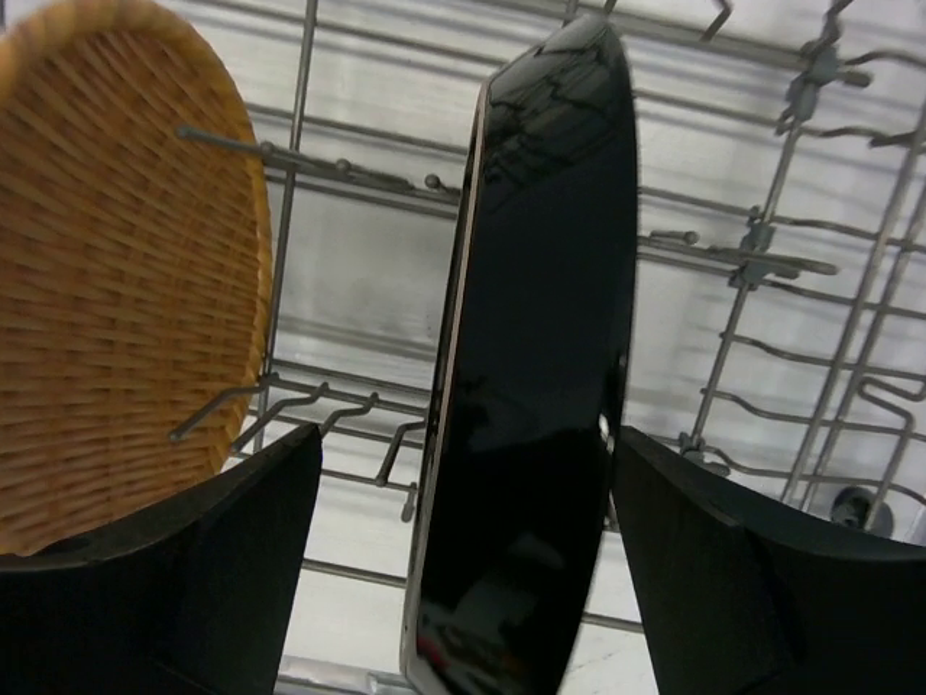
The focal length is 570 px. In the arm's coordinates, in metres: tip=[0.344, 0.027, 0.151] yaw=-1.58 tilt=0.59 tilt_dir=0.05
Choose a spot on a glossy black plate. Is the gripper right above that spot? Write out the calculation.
Glossy black plate: at (536, 377)
Spot straight below the gripper: (462, 440)
Gap right in the picture ≈ 0.015 m
Gap up in the picture ≈ 0.032 m
Picture right, in the arm's axes = (cos(yaw), sin(yaw)) = (cos(-1.58), sin(-1.58)) = (-0.009, -1.000)
Picture up, in the arm's axes = (-sin(yaw), cos(yaw)) = (1.000, -0.009)
Move = gap right · picture right + gap up · picture up = 0.015 · (-0.009, -1.000) + 0.032 · (1.000, -0.009) = (0.032, -0.015) m
Goal = tip + move = (0.344, 0.027) + (0.032, -0.015) = (0.376, 0.012) m
Distance to move = √(0.032² + (-0.015)²) = 0.035 m
Lined up (within 0.02 m)? 0.035 ≥ 0.02, so no
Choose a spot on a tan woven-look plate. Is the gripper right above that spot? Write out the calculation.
Tan woven-look plate: at (116, 275)
Spot straight below the gripper: (462, 440)
Gap right in the picture ≈ -0.106 m
Gap up in the picture ≈ 0.039 m
Picture right, in the arm's axes = (cos(yaw), sin(yaw)) = (cos(-1.58), sin(-1.58)) = (-0.009, -1.000)
Picture up, in the arm's axes = (-sin(yaw), cos(yaw)) = (1.000, -0.009)
Move = gap right · picture right + gap up · picture up = -0.106 · (-0.009, -1.000) + 0.039 · (1.000, -0.009) = (0.040, 0.106) m
Goal = tip + move = (0.344, 0.027) + (0.040, 0.106) = (0.384, 0.133) m
Distance to move = √(0.040² + 0.106²) = 0.113 m
Lined up (within 0.02 m)? 0.113 ≥ 0.02, so no
